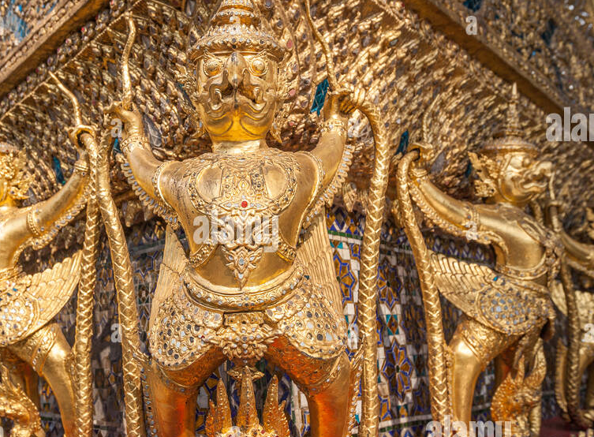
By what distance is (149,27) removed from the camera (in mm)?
1462

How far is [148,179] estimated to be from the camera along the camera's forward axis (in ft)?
3.81

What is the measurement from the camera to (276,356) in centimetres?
106

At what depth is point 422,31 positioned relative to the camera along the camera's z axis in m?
1.77

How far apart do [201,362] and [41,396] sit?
5.23 ft

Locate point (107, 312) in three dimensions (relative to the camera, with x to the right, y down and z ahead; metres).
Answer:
(-0.72, 0.36, 1.97)

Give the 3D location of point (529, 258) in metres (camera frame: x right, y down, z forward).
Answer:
(0.69, 0.13, 1.71)

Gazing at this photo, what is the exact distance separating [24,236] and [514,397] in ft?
5.03

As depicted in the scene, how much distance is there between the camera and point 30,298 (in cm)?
147

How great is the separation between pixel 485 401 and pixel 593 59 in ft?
7.34

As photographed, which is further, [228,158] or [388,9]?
[388,9]

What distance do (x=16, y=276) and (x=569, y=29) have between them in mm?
2971

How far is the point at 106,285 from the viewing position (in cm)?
203

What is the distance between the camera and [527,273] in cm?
170

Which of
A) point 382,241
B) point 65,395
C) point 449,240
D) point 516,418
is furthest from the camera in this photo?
point 449,240

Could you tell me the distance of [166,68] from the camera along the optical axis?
1524 mm

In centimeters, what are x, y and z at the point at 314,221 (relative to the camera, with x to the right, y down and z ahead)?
(3, 1, 120)

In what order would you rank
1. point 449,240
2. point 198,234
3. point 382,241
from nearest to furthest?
point 198,234 → point 382,241 → point 449,240

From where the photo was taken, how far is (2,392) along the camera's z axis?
1.53 meters

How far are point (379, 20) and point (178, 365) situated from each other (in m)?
1.12

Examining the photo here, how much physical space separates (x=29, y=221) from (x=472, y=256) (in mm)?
2069

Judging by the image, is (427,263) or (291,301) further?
(427,263)

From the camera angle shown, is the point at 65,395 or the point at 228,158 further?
the point at 65,395
